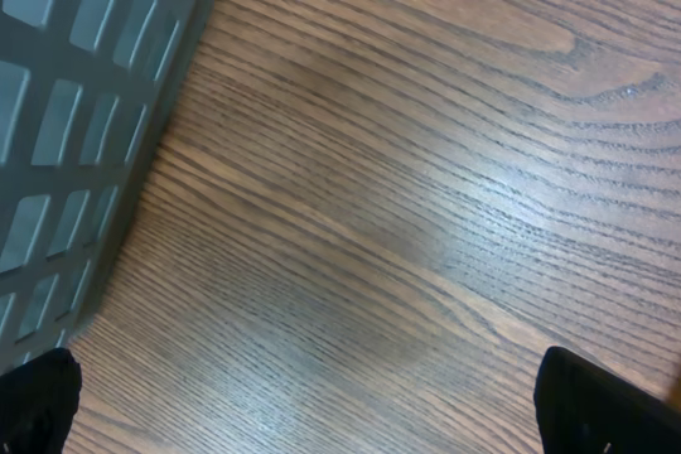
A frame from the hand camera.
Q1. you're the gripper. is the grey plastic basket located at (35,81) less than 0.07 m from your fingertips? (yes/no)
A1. no

